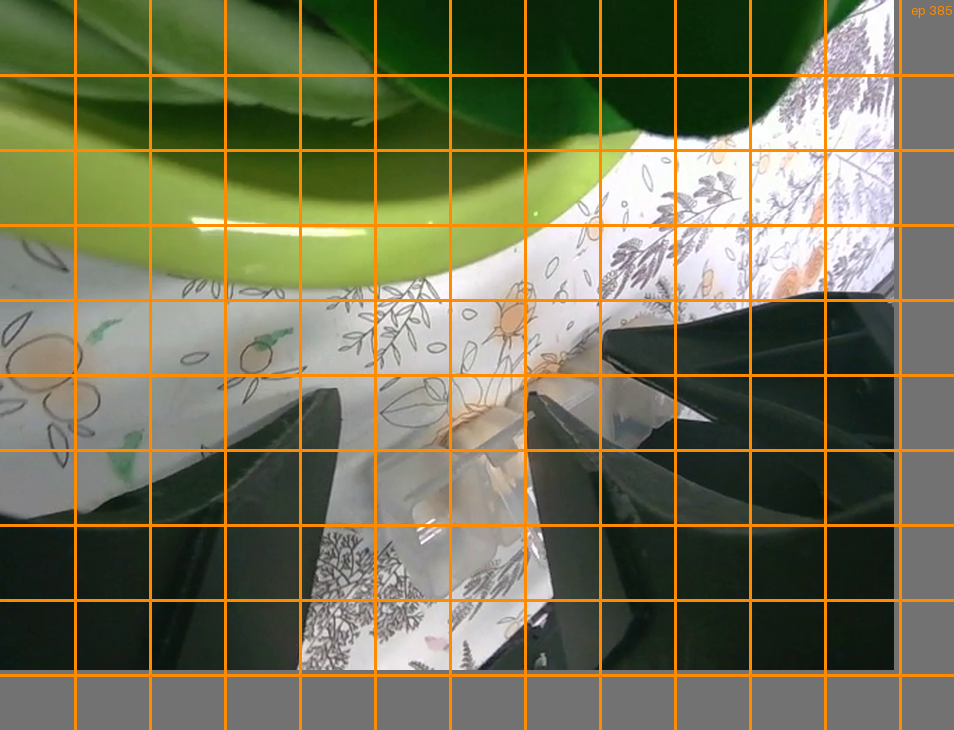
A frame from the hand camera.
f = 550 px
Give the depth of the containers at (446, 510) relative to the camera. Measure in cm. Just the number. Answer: 18.1
